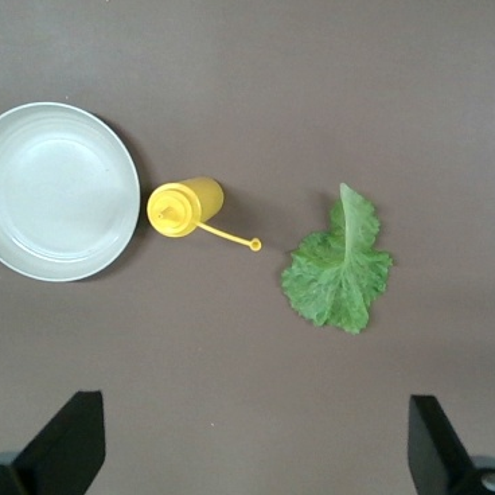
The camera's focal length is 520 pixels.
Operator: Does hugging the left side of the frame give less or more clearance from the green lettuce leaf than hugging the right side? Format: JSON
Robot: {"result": "more"}
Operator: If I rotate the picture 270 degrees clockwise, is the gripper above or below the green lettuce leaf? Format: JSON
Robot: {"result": "below"}
